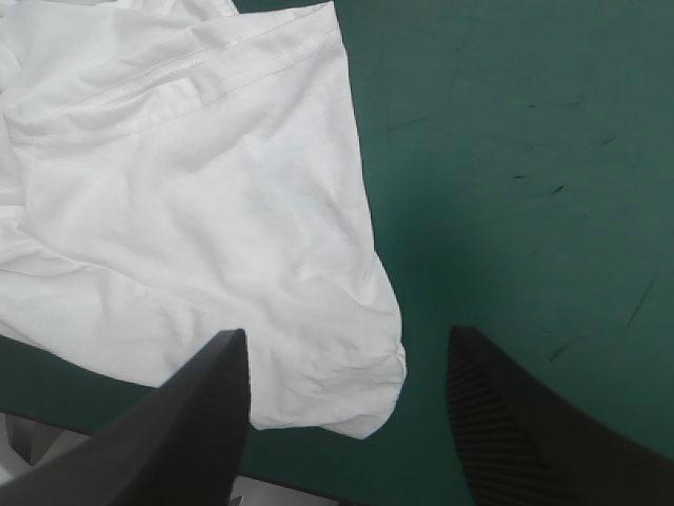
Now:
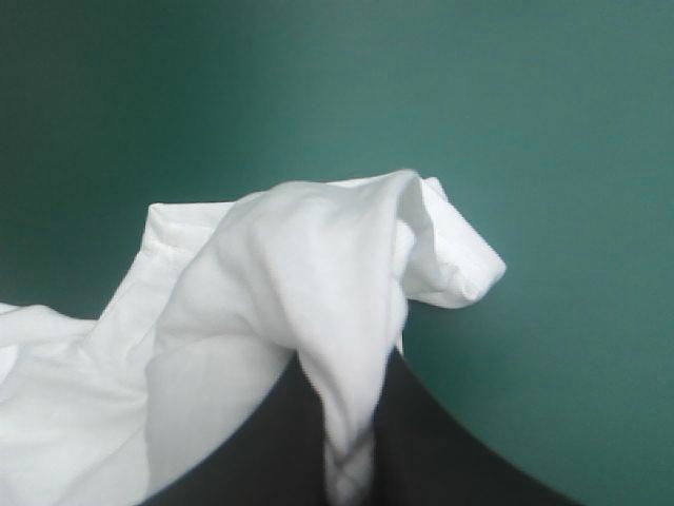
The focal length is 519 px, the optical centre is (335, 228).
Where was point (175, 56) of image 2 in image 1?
out of view
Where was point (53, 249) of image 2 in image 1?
out of view
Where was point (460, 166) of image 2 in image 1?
out of view
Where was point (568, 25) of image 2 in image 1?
out of view
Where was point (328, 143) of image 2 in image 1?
out of view
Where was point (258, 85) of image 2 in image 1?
out of view
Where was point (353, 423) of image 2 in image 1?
moved
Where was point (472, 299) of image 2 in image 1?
out of view
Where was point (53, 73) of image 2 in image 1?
out of view
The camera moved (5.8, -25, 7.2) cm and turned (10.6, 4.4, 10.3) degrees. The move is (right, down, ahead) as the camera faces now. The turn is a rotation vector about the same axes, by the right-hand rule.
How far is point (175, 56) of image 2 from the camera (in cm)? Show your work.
Match in image 1: out of view, so can't triangulate
Depth ≈ 23.9 cm
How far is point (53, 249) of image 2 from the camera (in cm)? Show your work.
Match in image 1: out of view, so can't triangulate
Depth ≈ 23.0 cm
